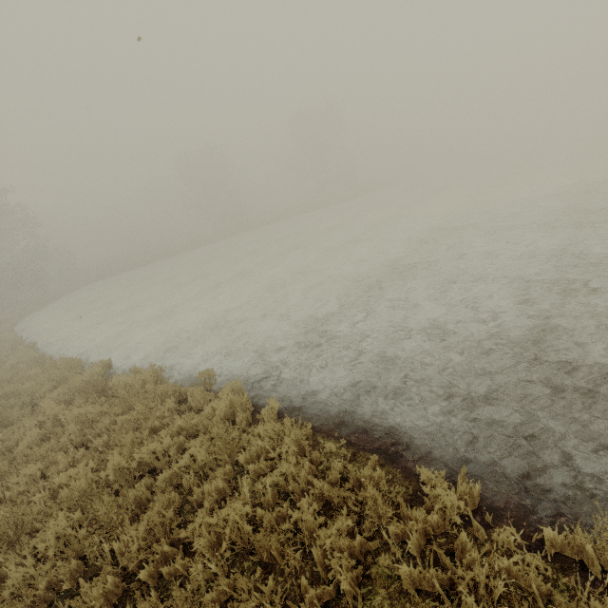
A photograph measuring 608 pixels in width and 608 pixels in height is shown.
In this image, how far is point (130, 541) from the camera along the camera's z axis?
3.84 meters

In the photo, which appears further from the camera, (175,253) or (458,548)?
(175,253)

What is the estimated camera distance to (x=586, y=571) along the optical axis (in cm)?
268

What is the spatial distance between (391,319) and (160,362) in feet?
24.2

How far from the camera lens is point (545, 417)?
423 cm

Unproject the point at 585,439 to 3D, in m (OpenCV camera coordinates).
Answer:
(3.53, 1.70, 3.81)

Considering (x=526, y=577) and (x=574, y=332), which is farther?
(x=574, y=332)

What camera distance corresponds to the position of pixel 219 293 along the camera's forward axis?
17.2 m

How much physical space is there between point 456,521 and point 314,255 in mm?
16797

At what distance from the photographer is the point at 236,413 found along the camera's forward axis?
582cm

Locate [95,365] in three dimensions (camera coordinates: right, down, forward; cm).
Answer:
(-673, 198, 980)

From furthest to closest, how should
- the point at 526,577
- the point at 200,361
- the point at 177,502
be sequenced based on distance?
the point at 200,361 > the point at 177,502 > the point at 526,577

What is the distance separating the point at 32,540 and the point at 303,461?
12.8 ft

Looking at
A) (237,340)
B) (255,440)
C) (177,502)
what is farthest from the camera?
(237,340)

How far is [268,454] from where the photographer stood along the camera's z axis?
189 inches

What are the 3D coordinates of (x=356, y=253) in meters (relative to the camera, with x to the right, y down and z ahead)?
(2.78, -2.67, 16.00)

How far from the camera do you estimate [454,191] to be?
26.2 m

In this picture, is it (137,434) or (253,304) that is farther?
(253,304)
